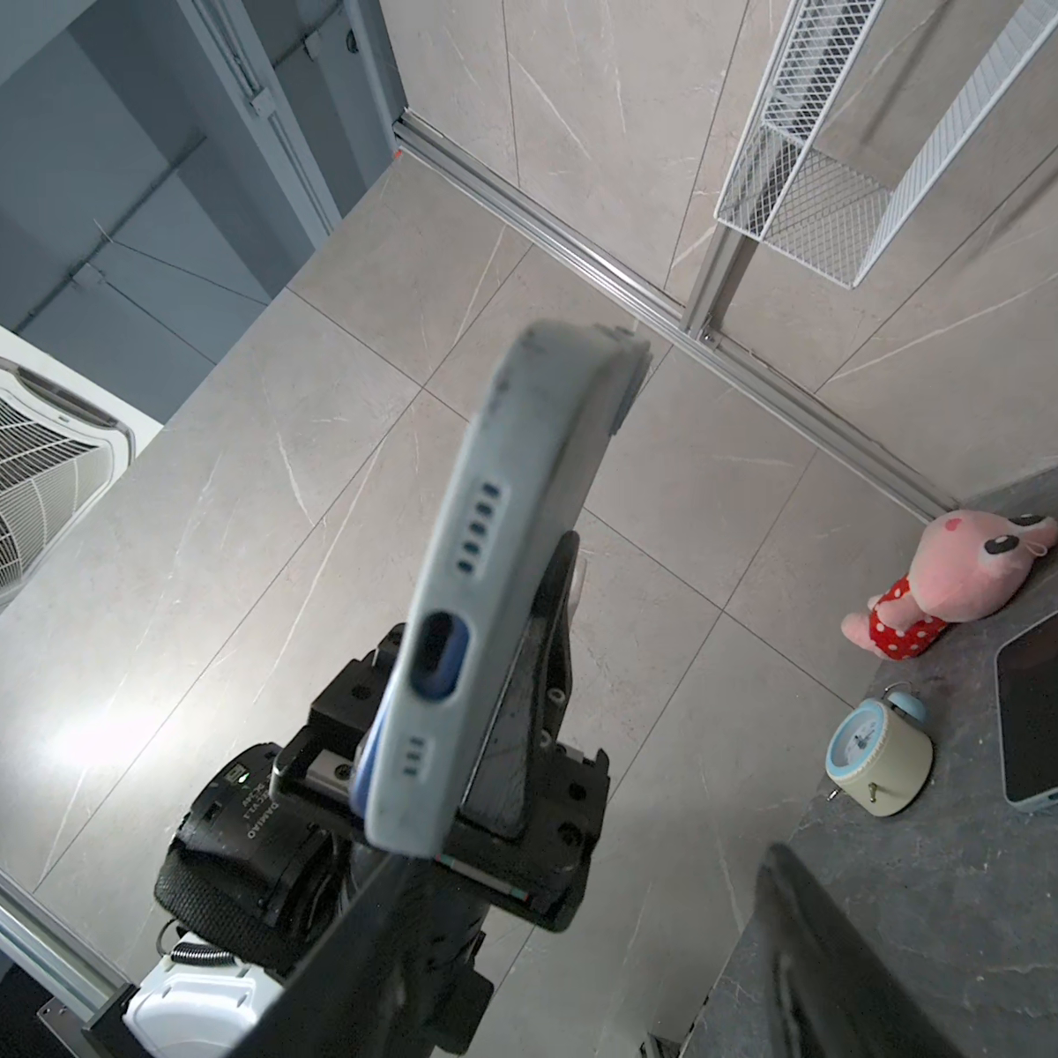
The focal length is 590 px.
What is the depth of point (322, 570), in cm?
76.8
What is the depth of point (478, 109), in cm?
77.4
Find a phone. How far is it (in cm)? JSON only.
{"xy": [1057, 747], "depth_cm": 40.2}
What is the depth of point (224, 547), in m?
0.765
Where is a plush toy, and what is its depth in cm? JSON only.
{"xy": [975, 556], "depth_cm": 53.2}
